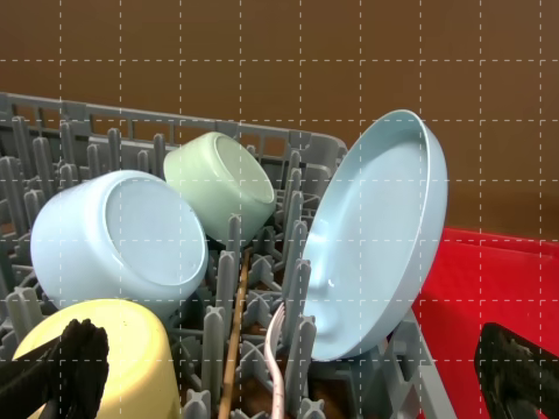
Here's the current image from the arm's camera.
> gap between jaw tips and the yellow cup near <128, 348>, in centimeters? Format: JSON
{"result_cm": 8.8}
